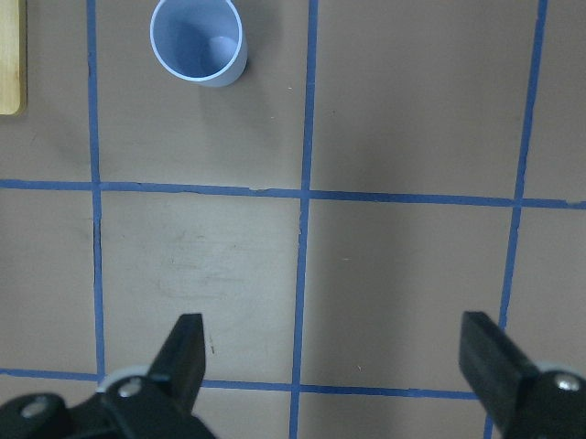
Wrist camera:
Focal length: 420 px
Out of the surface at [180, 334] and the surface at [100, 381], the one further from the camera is the surface at [100, 381].
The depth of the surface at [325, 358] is 50.3 centimetres.
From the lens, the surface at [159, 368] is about 10.6 centimetres away.
